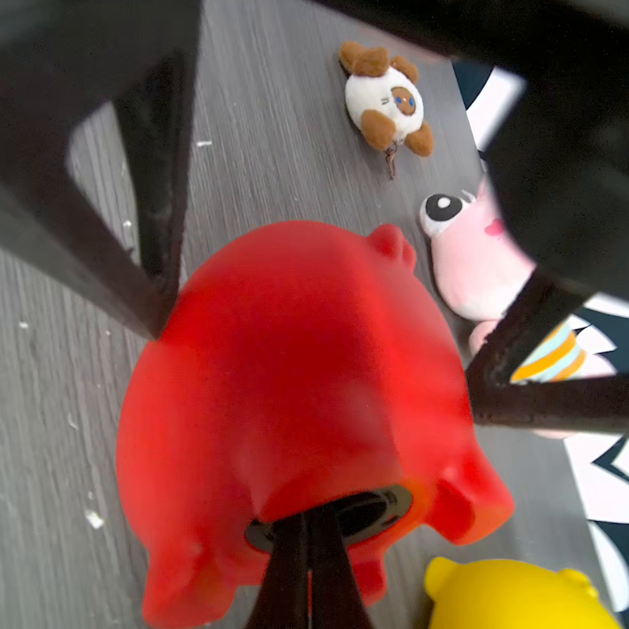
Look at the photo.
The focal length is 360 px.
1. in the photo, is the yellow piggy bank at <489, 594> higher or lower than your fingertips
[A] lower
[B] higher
A
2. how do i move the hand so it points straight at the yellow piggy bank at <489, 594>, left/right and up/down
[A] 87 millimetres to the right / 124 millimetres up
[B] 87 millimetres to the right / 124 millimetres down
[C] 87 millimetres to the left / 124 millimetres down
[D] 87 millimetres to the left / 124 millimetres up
B
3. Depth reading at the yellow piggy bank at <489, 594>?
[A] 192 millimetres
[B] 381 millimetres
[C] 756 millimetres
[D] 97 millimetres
A
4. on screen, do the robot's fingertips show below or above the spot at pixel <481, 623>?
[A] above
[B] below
A
